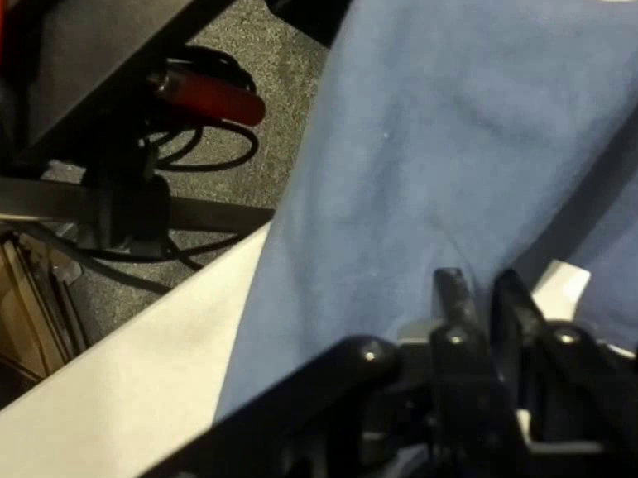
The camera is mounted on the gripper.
**Is pixel [273, 337] in front of pixel [630, 279], as seen from the camera? Write 1 for yes and 0 for no.**
0

**Is pixel [405, 255] in front of pixel [170, 384], as seen from the camera? Write 1 for yes and 0 for no.**
1

**Is pixel [71, 210] in front of pixel [571, 292], as seen from the camera? Write 1 for yes and 0 for no.**
0

**What's the depth to pixel [302, 351]? A rough figure will do. Write numbers in words.**
two hundred seven millimetres

**So how far is pixel [630, 279] from pixel [302, 351]? A rough figure will do. Write numbers in words.**
one hundred nine millimetres

